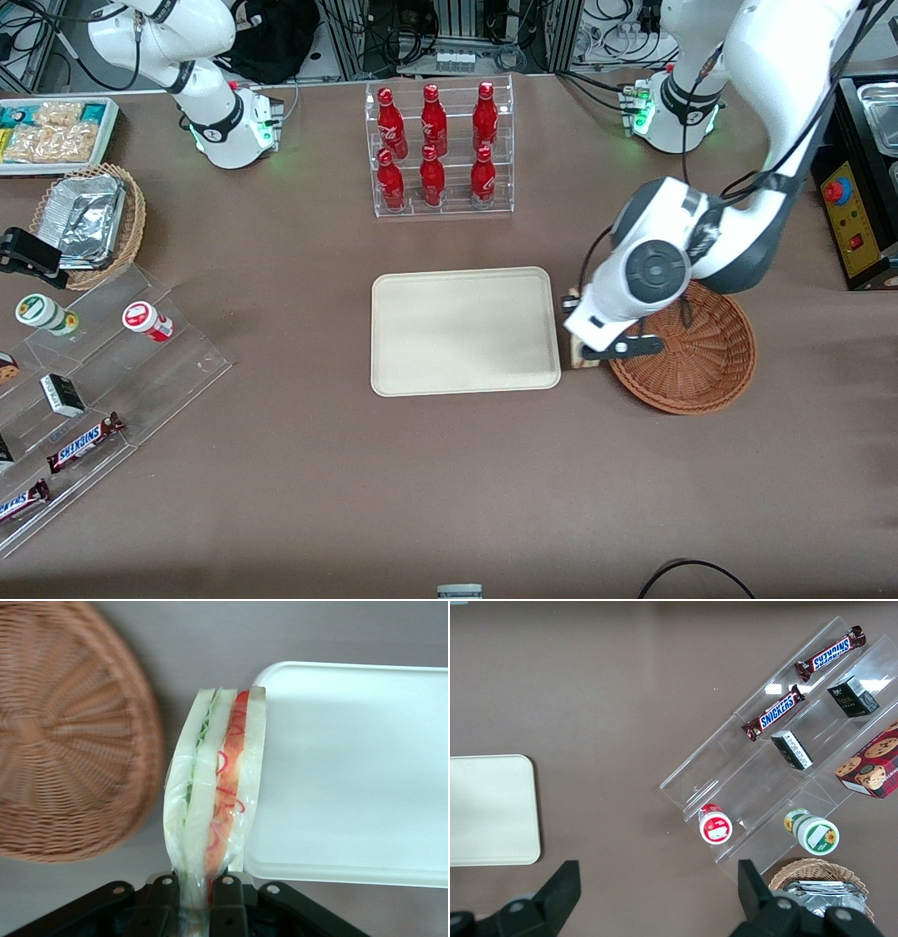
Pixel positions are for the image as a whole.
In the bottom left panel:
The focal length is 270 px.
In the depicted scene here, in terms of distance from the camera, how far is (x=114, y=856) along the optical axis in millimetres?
368

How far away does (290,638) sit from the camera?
255 mm

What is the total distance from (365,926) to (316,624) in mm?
414

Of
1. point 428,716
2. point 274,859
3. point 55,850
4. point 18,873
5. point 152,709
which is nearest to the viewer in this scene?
point 152,709

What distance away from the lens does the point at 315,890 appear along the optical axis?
377 mm

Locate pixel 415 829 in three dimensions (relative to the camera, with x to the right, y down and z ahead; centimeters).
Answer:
(23.2, 6.9, 32.9)

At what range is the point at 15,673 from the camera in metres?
0.264

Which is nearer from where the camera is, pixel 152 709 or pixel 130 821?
pixel 152 709

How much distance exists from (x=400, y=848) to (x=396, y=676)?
21.3cm

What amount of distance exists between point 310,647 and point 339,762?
12.4cm

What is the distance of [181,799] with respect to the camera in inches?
5.12

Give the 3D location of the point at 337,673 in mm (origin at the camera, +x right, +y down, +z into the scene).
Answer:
(109, -96, 264)

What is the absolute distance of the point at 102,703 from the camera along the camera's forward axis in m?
0.271

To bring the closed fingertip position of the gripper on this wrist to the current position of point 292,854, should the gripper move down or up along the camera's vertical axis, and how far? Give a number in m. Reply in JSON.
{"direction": "down", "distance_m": 0.053}

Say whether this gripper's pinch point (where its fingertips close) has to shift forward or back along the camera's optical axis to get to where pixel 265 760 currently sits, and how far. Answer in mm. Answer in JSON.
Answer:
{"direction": "forward", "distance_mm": 140}

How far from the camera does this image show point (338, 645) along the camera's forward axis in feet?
0.838

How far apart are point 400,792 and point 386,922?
0.716 ft

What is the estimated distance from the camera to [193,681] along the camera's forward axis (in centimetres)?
27.3

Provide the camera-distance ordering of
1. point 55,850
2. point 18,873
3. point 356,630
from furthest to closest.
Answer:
point 18,873, point 55,850, point 356,630

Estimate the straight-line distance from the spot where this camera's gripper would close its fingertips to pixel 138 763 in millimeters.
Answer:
153

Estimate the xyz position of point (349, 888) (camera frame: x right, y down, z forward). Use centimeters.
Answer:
(17.0, 16.0, 37.3)

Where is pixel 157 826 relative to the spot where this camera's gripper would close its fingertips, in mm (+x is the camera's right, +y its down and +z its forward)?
(-74, 16, 181)

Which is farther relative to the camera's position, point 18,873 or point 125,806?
point 18,873

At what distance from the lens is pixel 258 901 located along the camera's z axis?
0.358ft

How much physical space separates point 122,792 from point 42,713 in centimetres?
11.4

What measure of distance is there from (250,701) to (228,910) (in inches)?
4.67
